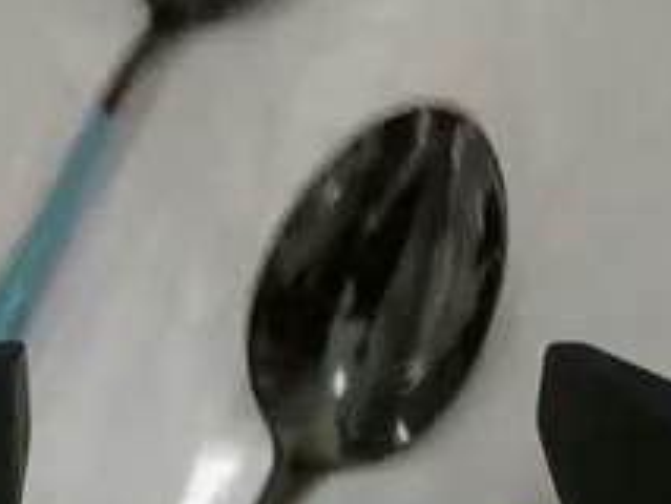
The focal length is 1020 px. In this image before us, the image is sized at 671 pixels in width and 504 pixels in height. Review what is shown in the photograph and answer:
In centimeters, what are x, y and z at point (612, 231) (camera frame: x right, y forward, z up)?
(5.0, 19.5, 0.4)

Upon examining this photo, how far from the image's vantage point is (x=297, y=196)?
0.188m

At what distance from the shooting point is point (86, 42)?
21.4 centimetres

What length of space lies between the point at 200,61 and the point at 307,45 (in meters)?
0.022

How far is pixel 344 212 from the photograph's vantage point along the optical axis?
18.0cm

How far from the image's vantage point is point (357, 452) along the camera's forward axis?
179 millimetres

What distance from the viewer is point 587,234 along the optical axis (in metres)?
0.195

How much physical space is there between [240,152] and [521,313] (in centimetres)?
6.2

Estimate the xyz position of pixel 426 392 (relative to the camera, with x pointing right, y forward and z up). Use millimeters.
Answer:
(15, 179, -24)

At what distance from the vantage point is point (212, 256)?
195 millimetres

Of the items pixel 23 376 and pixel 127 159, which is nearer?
pixel 23 376

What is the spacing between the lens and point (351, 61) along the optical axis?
209mm

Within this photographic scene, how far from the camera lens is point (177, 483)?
0.180 meters

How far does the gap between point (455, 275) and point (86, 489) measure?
0.075 metres

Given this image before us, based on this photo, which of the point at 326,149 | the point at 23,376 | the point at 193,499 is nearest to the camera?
the point at 23,376

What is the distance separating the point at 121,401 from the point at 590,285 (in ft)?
0.287

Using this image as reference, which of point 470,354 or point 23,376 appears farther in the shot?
point 470,354

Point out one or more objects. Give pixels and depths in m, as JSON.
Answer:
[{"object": "black-bowled spoons", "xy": [373, 278], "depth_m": 0.178}]
